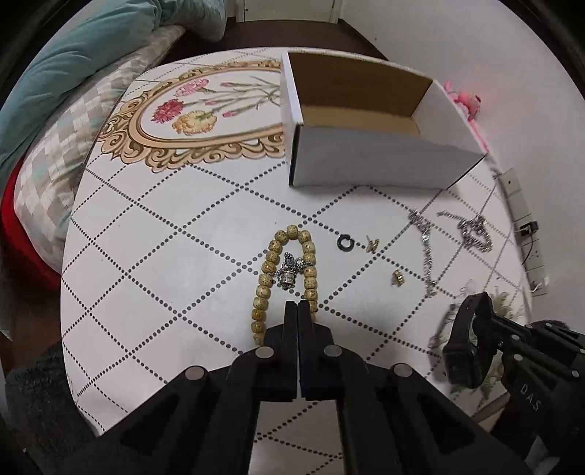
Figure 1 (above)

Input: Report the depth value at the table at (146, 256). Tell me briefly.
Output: Its depth is about 15.7 cm.
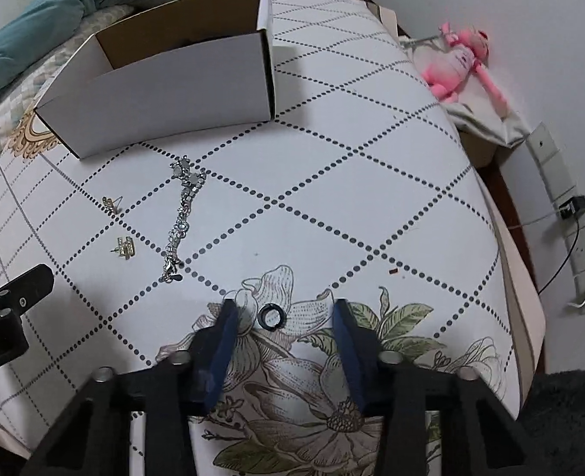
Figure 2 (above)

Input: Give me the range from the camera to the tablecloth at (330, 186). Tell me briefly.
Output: Close to 15.3 cm.
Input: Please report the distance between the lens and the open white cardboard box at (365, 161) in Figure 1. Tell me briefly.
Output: Somewhere near 15.6 cm.
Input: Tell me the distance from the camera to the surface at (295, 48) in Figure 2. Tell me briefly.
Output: It's 21.1 cm away.
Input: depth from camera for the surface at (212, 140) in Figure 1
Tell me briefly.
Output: 19.4 cm.
